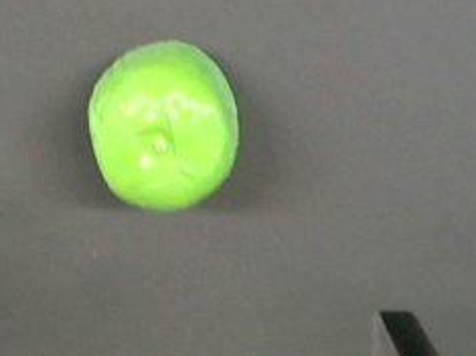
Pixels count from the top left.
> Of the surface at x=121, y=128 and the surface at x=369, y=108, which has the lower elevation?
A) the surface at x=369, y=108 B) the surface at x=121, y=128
A) the surface at x=369, y=108
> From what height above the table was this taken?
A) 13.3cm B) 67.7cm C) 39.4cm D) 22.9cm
C) 39.4cm
